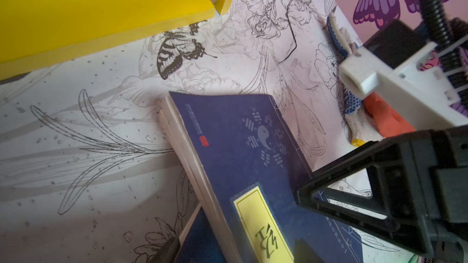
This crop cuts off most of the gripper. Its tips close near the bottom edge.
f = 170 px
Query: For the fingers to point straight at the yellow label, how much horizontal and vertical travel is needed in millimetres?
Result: 25 mm to the right / 21 mm down
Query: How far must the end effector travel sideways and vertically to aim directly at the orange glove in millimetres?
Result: 242 mm to the right / 2 mm up
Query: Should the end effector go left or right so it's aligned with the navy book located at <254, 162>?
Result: right
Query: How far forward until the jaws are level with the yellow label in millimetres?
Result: roughly 13 mm
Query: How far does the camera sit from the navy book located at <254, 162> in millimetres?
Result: roughly 139 mm
